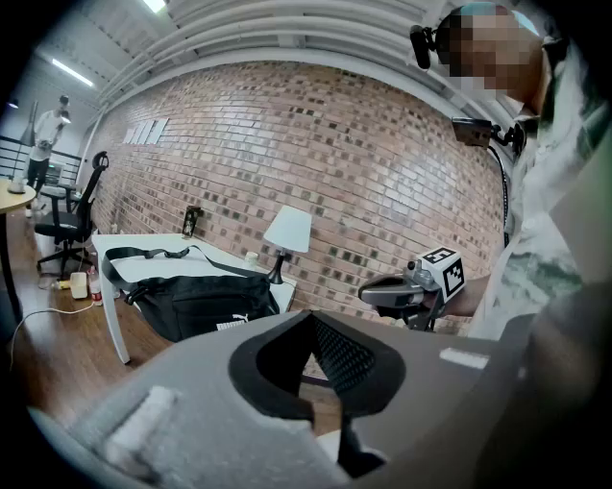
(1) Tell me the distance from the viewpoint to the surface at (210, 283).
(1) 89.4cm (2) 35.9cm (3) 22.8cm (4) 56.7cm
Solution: 2
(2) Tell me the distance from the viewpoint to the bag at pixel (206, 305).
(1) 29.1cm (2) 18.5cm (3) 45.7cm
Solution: 1
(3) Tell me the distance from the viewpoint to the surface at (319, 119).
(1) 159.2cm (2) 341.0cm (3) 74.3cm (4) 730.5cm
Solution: 3
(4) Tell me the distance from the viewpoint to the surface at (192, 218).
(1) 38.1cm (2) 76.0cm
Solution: 2
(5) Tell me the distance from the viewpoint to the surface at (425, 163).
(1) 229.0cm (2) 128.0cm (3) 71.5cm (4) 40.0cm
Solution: 3
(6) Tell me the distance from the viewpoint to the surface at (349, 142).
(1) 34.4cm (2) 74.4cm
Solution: 2
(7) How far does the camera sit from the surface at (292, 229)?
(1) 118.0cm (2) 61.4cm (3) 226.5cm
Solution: 2
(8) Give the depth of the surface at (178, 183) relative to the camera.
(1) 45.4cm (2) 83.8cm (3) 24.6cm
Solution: 2
